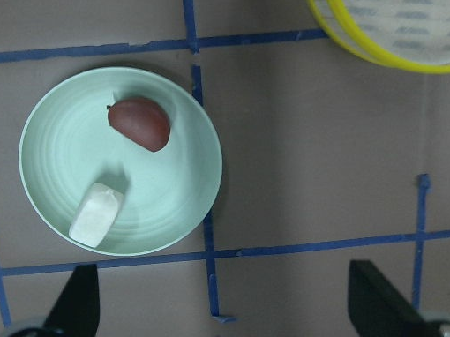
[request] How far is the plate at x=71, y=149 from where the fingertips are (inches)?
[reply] approximately 11.8 inches
